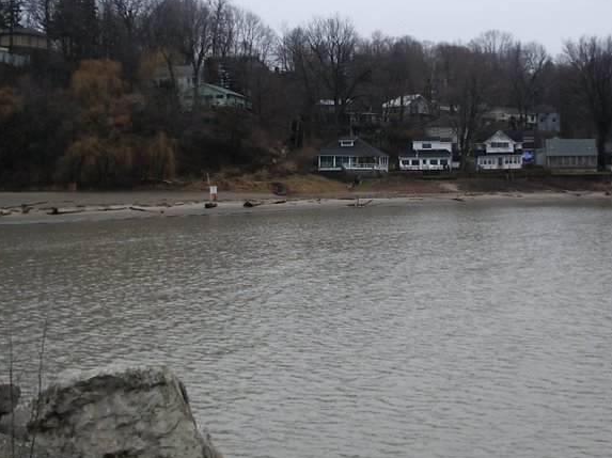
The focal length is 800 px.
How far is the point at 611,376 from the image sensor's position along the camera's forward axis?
15568 millimetres

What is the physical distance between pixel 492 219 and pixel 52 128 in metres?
44.0

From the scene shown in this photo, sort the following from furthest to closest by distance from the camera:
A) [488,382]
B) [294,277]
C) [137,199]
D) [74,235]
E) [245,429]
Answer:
[137,199] > [74,235] > [294,277] > [488,382] > [245,429]

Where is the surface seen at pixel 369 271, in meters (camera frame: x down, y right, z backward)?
(1.63, 2.43, -30.83)

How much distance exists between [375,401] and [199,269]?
58.1ft

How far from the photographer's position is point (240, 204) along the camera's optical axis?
6523 centimetres

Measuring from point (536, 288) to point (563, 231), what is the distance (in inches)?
836

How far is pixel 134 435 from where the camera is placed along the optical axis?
8.05 m

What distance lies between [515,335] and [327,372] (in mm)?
5503

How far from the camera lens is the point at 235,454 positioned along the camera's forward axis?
11.8 metres

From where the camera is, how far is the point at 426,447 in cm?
1200

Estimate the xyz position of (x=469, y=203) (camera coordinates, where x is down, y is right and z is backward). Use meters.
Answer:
(-2.34, 14.85, -72.35)

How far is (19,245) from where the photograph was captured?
40.0 metres

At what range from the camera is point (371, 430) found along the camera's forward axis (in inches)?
503

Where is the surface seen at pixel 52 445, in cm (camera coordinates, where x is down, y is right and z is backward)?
(218, -255, -828)

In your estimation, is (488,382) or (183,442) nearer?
(183,442)

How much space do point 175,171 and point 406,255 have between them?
4370 cm

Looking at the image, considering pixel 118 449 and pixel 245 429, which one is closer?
pixel 118 449

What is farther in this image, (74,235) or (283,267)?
(74,235)

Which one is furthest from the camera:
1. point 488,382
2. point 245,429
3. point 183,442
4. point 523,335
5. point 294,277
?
point 294,277

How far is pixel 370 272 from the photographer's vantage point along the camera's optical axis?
3055cm

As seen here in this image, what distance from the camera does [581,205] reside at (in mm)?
69385

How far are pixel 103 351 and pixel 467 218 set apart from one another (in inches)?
1665
